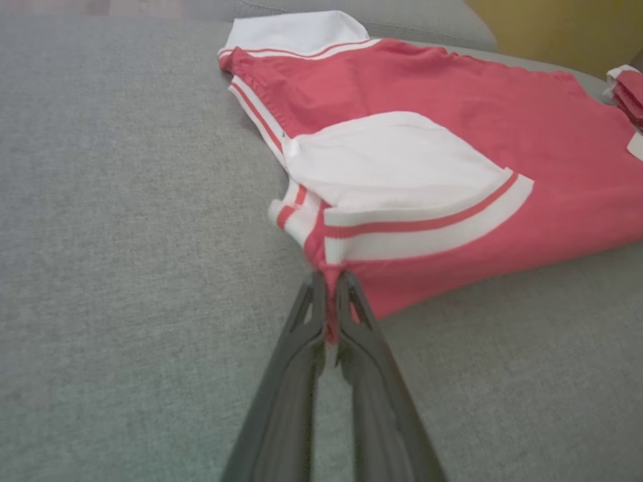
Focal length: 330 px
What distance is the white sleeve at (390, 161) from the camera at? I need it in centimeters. about 17.5 cm
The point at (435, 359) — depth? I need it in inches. about 6.0 in
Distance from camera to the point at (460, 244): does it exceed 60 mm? yes
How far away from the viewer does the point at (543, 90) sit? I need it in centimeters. about 34.7 cm
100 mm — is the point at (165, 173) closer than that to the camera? no
